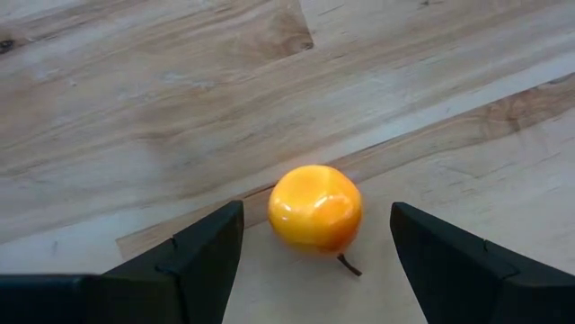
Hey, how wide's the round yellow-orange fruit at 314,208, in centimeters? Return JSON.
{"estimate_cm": 3}
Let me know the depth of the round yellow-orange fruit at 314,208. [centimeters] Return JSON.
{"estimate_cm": 9}
